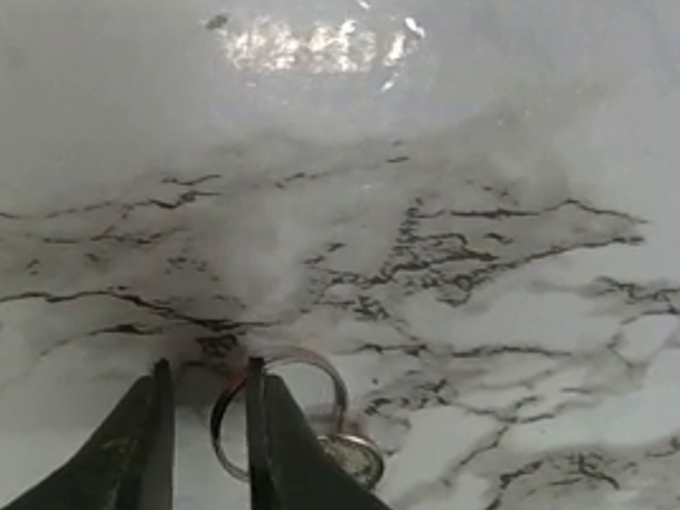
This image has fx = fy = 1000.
<question>Tell me the distance from the camera to the spot at <442, 272>. (in centimetres)</question>
<answer>15.2</answer>
<question>At what distance from the camera does the spot at <123, 341> appear, in centimetres?</question>
<answer>14.4</answer>
<question>Which is nearest the camera out of the spot at <52, 13> and the spot at <310, 206>?</question>
<answer>spot at <52, 13></answer>
<question>What's the distance to the spot at <320, 178> from the camera position, in centimetres?</question>
<answer>13.8</answer>
<question>Please report the distance between the lens and the spot at <216, 135>. (in centimetres)</question>
<answer>13.1</answer>
<question>how far away is the spot at <196, 79> from the camera in this shot
(in centimetres)</question>
<answer>12.6</answer>
